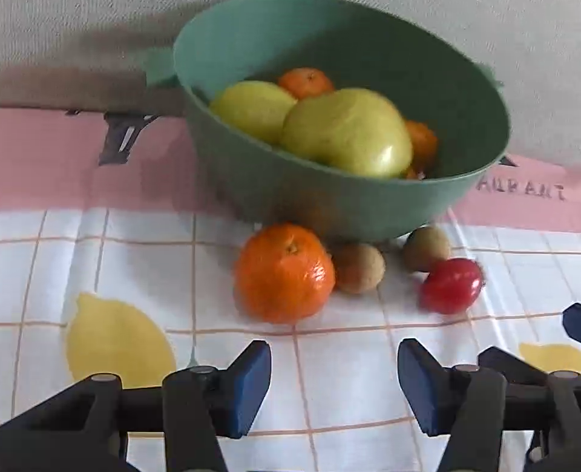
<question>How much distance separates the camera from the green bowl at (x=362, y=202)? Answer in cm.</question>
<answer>Approximately 19.2 cm.</answer>
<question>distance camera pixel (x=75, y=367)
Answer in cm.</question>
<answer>Roughly 17.7 cm.</answer>
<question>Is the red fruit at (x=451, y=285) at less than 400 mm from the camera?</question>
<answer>Yes.</answer>
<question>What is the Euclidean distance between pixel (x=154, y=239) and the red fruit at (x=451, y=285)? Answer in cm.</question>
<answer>roughly 15.8 cm</answer>
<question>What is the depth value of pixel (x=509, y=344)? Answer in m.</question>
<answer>The camera is 0.228 m from pixel (x=509, y=344).</answer>
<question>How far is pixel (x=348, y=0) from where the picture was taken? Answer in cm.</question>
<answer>29.7 cm.</answer>
